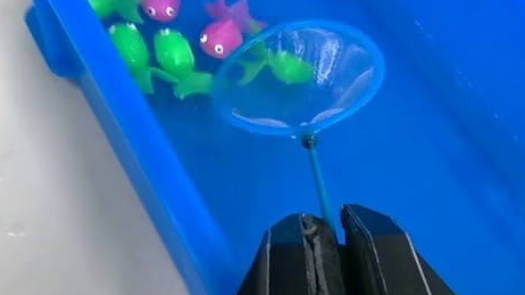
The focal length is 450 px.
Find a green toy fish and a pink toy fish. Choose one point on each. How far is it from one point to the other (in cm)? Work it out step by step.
Green toy fish: at (174, 52), depth ≈ 20.0 cm
Pink toy fish: at (161, 3), depth ≈ 21.1 cm
Offset across the image ≈ 2.9 cm
Depth offset = 21.1 − 20.0 = 1.1 cm
Total distance = √(offset across the image² + depth offset²) = √(2.9² + 1.1²) = 3.1 cm
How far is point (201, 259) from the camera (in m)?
0.103
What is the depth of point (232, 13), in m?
0.225
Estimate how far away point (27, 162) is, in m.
0.191
